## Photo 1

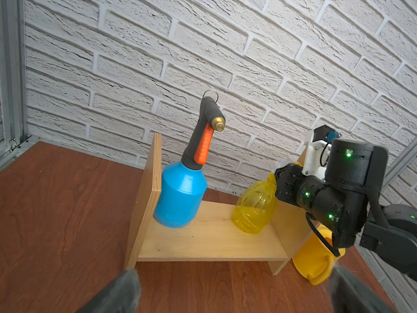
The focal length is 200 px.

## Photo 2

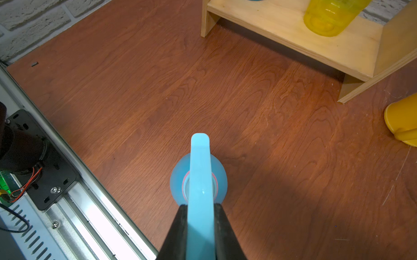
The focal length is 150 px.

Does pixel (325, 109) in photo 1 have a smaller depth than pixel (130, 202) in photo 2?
no
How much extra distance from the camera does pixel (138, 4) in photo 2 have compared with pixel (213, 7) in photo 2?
~4.2 inches
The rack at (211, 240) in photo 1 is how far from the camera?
~16.9 inches
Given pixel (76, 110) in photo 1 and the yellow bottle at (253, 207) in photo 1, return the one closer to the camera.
the yellow bottle at (253, 207) in photo 1
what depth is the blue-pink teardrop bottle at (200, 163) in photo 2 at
~3.9 inches
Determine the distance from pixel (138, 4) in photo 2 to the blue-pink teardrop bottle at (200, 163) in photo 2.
~21.1 inches
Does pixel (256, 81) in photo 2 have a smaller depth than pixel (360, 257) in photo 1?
yes
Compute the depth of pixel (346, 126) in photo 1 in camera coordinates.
~25.0 inches
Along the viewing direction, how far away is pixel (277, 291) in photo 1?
~18.7 inches
